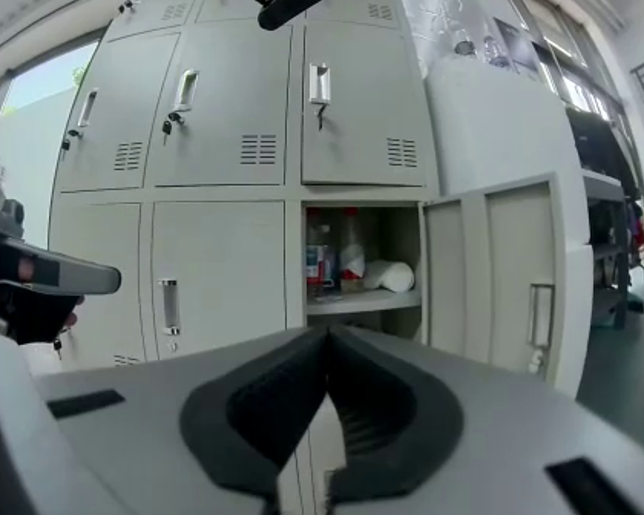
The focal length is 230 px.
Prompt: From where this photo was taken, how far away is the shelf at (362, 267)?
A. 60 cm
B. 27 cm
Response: A. 60 cm

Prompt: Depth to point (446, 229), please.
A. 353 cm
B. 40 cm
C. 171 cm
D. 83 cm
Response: B. 40 cm

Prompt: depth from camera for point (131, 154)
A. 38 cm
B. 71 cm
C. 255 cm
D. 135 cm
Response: A. 38 cm

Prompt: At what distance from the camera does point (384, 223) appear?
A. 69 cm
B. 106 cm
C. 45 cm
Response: A. 69 cm

